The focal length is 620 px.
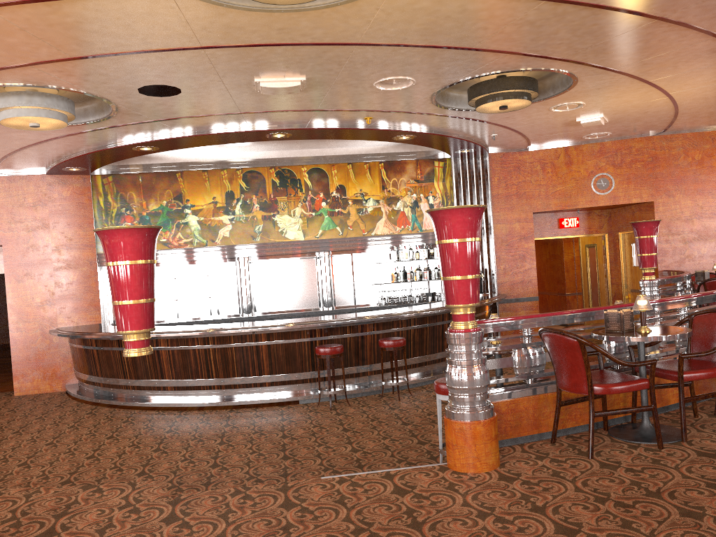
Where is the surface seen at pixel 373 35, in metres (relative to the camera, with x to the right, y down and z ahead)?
(0.12, -2.01, 5.14)

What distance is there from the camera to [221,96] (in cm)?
657

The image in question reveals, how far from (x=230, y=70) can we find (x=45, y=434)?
473 cm

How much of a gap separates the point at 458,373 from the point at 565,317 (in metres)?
1.15

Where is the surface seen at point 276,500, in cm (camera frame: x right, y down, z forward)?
(-47, 128, 355)

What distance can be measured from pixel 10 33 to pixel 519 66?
4530mm

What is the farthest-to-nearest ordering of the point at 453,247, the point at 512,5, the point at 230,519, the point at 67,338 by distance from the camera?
the point at 67,338 → the point at 512,5 → the point at 453,247 → the point at 230,519

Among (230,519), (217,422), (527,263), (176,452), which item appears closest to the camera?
(230,519)

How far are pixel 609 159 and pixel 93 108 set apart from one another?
8.23 metres

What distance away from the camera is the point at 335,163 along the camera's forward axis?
35.9 feet

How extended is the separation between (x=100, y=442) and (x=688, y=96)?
8.34m

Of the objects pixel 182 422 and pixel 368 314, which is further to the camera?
pixel 368 314

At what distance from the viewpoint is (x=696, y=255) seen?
10499 millimetres

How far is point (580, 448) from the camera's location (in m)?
4.09

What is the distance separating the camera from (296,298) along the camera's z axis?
1113cm

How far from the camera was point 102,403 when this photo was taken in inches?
340

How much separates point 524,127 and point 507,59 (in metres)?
3.45

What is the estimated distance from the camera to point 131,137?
8164 mm

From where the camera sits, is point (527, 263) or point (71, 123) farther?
point (527, 263)

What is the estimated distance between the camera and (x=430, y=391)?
320 inches

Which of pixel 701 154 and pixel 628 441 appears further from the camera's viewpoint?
pixel 701 154

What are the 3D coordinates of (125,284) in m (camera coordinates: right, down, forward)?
(-1.33, 0.04, 3.56)

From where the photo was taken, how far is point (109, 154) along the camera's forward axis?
28.9ft
